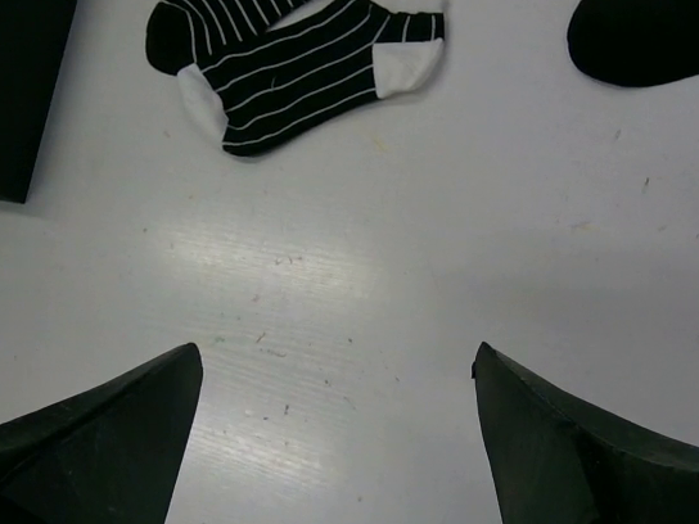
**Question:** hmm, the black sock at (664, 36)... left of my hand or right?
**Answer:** right

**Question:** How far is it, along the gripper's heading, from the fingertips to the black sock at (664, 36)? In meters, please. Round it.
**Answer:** 0.25 m

